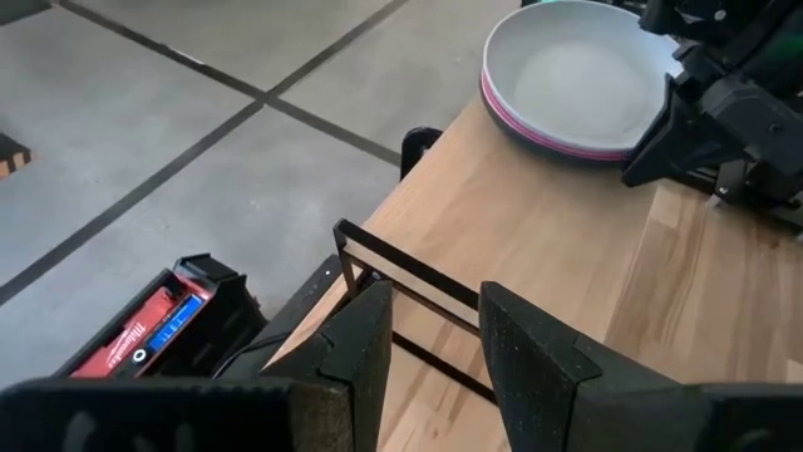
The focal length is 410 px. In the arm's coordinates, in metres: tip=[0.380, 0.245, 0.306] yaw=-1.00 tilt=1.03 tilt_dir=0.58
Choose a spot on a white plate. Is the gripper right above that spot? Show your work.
White plate: pixel (575, 67)
Where the gripper would land: (424, 442)
Error right in the image: about 0.162 m
Error up in the image: about 0.338 m
Image right, in the arm's axes = (cos(yaw), sin(yaw)) = (cos(-1.00), sin(-1.00)) = (0.540, -0.841)
Image up, in the arm's axes = (-sin(yaw), cos(yaw)) = (0.841, 0.540)
Move = error right * image right + error up * image up = 0.162 * (0.540, -0.841) + 0.338 * (0.841, 0.540) = (0.372, 0.046) m
New position = tip + move = (0.380, 0.245) + (0.372, 0.046) = (0.752, 0.291) m
Length of the move = sqrt(0.372^2 + 0.046^2) = 0.375 m
Lined up (within 0.02 m)? 0.375 >= 0.02, so no
